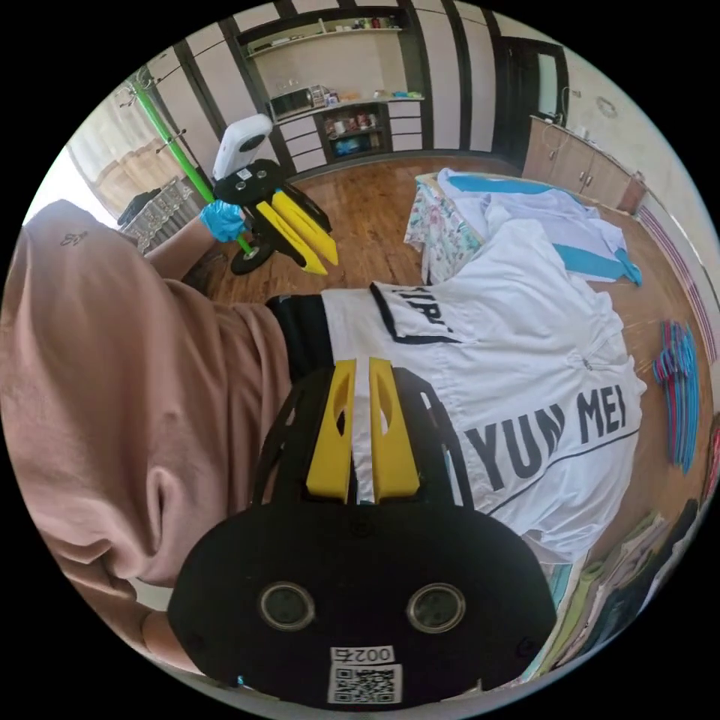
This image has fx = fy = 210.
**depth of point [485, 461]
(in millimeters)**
257 mm

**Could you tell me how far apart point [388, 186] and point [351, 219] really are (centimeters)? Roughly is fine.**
74 cm

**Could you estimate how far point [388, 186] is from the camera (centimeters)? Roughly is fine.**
175 cm

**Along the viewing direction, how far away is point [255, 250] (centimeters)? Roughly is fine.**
162 cm

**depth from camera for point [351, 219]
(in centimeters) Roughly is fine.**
159 cm

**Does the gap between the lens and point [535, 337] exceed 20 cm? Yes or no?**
yes

